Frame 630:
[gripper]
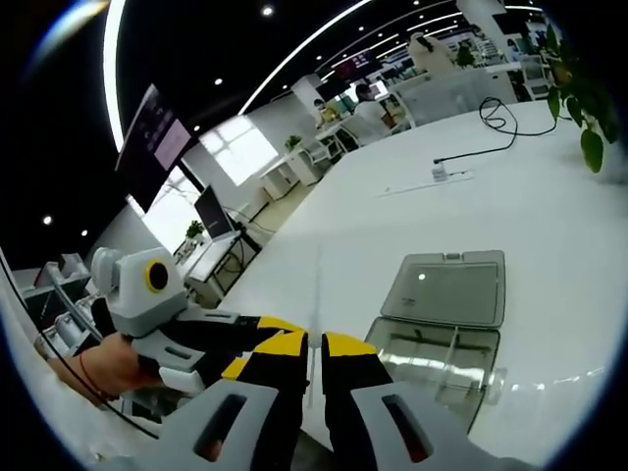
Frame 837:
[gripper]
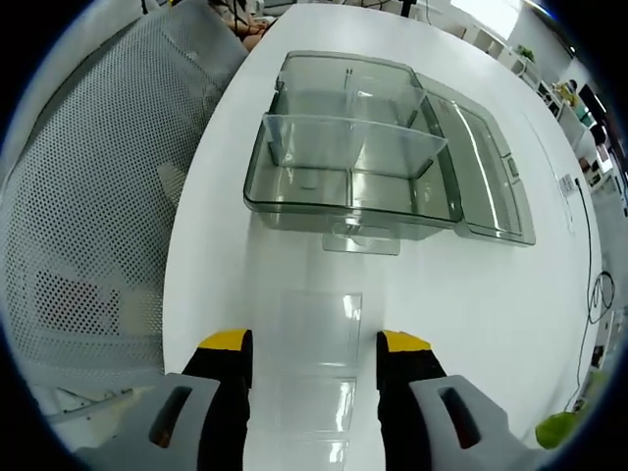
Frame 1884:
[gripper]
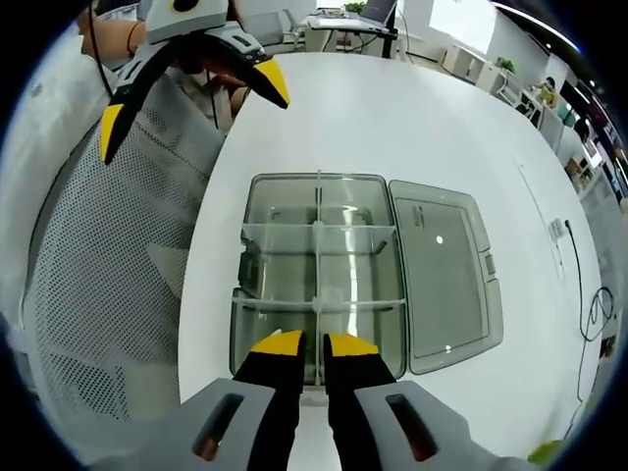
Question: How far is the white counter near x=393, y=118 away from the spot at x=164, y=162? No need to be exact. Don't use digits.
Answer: Three hundred fifty-two millimetres.

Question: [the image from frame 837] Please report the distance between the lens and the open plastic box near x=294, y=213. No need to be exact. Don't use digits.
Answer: Ninety-seven millimetres.

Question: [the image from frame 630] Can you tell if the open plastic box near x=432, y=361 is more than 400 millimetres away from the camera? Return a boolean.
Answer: False

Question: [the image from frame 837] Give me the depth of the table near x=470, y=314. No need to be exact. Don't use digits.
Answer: One hundred twenty-three millimetres.

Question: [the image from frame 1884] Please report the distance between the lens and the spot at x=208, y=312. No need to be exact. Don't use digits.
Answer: One hundred sixty-nine millimetres.

